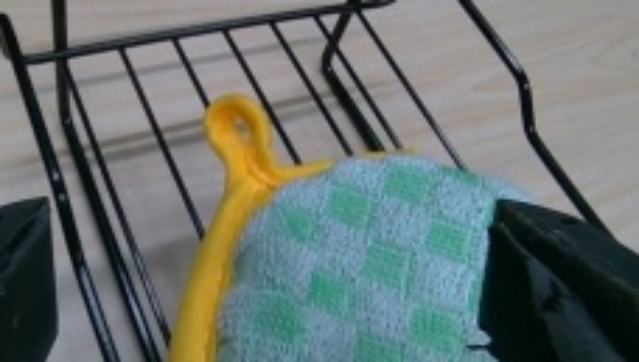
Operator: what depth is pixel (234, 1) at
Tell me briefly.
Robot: 0.257 meters, roughly.
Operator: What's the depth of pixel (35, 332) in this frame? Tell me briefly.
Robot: Close to 0.082 meters.
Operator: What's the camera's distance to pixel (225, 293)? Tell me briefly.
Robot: Close to 0.123 meters.
